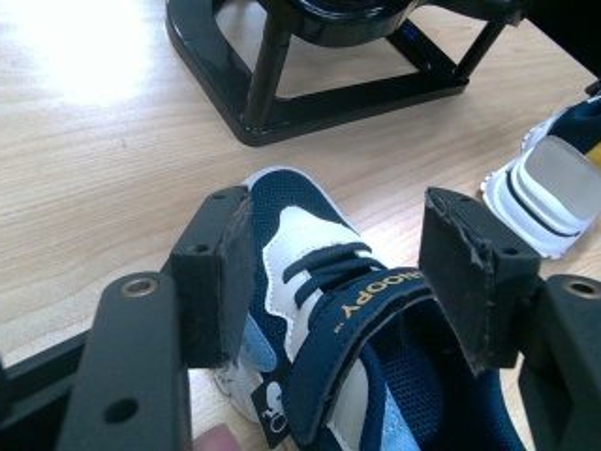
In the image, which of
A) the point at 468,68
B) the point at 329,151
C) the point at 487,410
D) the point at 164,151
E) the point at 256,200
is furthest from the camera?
the point at 468,68

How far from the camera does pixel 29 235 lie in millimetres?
207

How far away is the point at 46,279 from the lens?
0.649ft

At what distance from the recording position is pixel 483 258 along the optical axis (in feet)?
0.258

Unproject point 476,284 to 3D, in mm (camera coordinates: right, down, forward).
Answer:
(35, 12, 81)

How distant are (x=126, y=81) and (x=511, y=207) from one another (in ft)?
0.974

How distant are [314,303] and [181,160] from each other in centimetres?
14.9

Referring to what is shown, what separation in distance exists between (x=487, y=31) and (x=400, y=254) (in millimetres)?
241

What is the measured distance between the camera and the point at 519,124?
1.354 feet

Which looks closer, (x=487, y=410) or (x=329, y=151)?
(x=487, y=410)

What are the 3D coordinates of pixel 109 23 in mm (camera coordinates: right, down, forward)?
(-147, -156, 314)

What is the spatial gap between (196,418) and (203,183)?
135 millimetres

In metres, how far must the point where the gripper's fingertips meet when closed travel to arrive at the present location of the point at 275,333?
0.066

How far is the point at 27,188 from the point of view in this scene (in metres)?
0.221

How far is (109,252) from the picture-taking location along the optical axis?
21.4 centimetres

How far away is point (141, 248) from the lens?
0.220 metres

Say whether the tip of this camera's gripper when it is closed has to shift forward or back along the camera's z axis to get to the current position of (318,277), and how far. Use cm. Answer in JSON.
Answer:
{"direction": "forward", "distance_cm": 5.7}

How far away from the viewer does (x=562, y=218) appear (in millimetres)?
289

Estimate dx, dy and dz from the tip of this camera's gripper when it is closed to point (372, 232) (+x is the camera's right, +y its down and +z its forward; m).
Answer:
(0.036, -0.002, 0.162)

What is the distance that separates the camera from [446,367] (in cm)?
15.7

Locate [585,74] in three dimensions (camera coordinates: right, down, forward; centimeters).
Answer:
(39.1, -20.8, 54.4)

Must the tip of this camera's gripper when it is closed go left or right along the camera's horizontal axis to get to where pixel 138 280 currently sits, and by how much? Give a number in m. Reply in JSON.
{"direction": "left", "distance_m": 0.044}

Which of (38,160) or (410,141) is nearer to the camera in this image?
(38,160)

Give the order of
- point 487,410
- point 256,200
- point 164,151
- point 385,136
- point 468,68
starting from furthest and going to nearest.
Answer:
point 468,68 > point 385,136 > point 164,151 > point 256,200 > point 487,410

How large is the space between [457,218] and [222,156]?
0.681 ft

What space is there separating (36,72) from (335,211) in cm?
21.7
